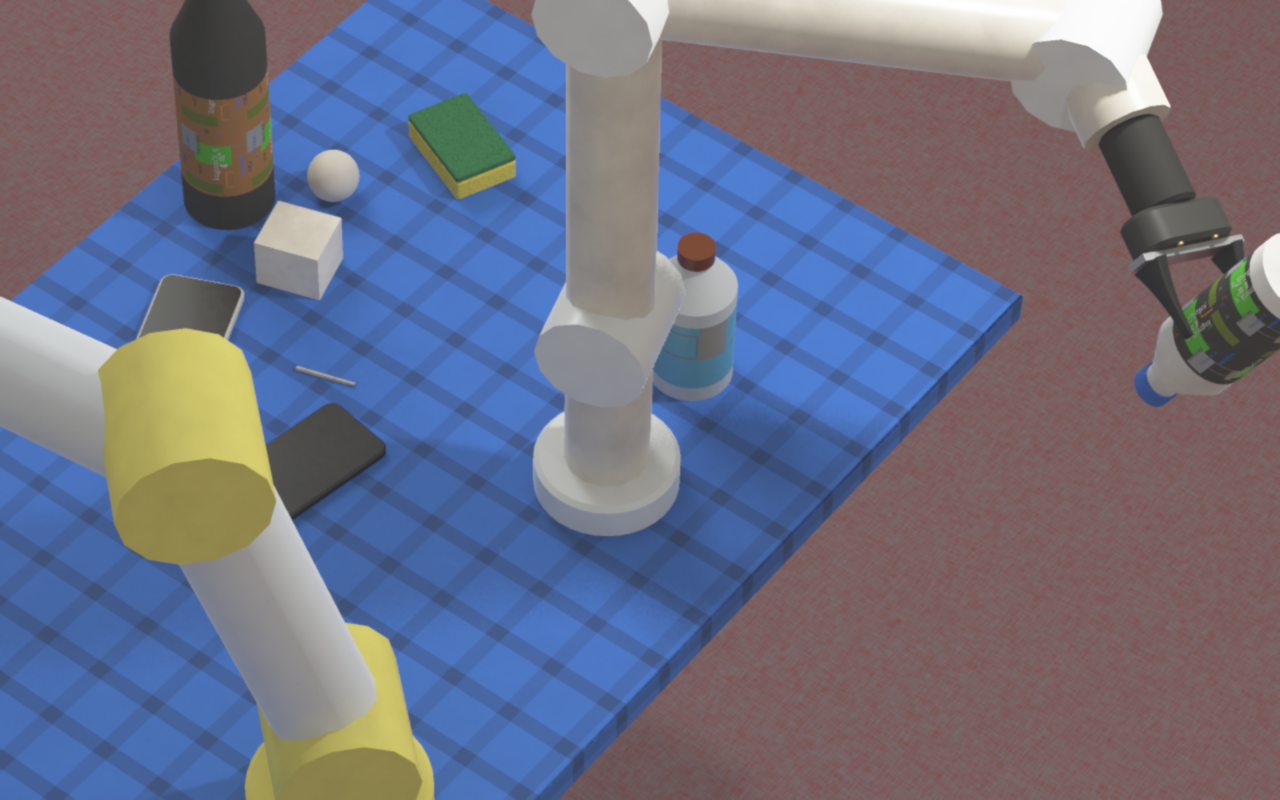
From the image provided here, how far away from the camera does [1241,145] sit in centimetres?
455.7

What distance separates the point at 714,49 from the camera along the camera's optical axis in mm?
4638

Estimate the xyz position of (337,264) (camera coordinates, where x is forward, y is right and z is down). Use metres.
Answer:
(3.361, -0.246, -0.110)

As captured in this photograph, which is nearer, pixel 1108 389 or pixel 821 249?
pixel 821 249

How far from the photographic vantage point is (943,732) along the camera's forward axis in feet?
13.179

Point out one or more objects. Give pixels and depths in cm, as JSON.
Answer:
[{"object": "block", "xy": [298, 250], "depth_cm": 331.1}, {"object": "ball", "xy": [333, 175], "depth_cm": 338.1}]

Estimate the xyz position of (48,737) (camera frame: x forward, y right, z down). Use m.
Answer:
(3.046, -0.437, 0.249)

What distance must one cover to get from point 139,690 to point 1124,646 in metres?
1.327

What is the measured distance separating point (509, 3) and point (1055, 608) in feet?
3.378

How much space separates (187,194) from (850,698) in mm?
990

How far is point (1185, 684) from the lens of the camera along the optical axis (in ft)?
13.329

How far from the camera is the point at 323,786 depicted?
9.476 ft

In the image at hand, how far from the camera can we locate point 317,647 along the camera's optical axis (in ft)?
9.218

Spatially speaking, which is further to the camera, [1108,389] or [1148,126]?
[1108,389]

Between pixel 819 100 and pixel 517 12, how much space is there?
0.364m

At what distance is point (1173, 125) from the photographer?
457.5 cm

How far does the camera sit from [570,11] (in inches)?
109.77

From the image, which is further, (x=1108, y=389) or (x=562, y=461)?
(x=1108, y=389)
